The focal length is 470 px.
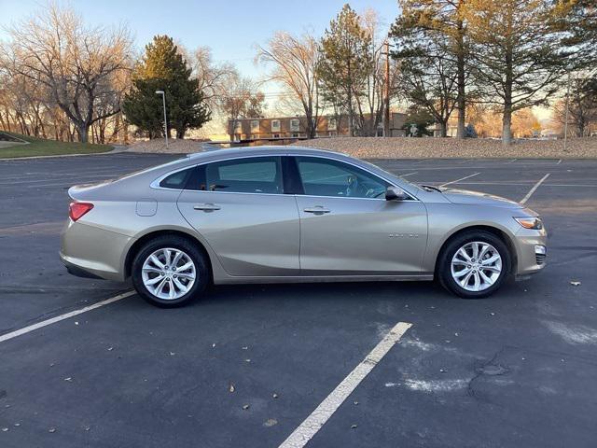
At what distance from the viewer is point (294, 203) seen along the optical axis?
4.60 m

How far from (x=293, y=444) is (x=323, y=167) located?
287cm

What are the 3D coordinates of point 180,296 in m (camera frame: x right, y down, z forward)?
(-1.17, 0.71, 4.67)

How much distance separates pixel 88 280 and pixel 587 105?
135 ft

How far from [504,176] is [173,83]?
3966 cm

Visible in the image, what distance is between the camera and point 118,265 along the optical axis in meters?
4.59

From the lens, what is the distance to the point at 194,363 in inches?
140

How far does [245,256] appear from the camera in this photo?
461 centimetres

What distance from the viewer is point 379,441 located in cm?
261

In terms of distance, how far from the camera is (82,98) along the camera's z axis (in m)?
57.3

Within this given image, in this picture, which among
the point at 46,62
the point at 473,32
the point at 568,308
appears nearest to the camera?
the point at 568,308

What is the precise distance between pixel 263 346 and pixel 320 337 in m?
0.49

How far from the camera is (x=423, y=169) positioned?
21141 mm

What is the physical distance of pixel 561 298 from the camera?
4762 mm

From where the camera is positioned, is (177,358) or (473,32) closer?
(177,358)

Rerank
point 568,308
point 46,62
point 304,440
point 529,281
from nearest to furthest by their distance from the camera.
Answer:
point 304,440
point 568,308
point 529,281
point 46,62

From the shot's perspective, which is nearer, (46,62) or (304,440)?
(304,440)

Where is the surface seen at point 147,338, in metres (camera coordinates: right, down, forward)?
(-1.28, 0.97, 4.02)

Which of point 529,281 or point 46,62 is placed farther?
point 46,62

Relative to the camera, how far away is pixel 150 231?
4.54 metres

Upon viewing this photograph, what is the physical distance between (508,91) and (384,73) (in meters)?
17.2

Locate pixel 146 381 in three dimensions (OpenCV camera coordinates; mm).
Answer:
(-1061, 1101, 3307)

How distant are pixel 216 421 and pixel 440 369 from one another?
162cm
